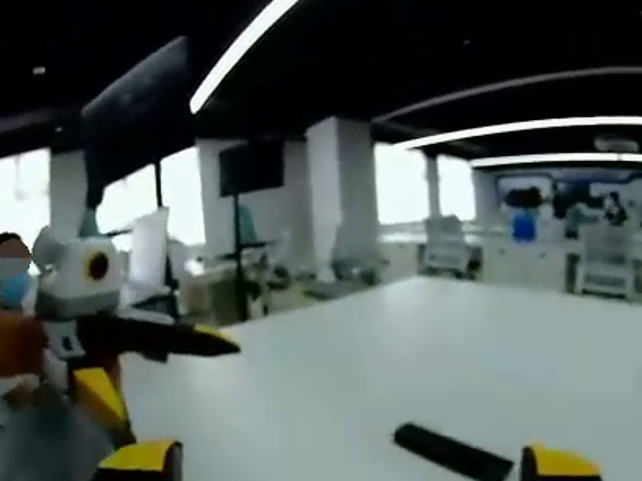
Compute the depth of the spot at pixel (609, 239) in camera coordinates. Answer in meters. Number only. 1.85
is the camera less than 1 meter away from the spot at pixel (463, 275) No
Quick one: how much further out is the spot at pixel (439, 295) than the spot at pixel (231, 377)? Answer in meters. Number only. 0.46
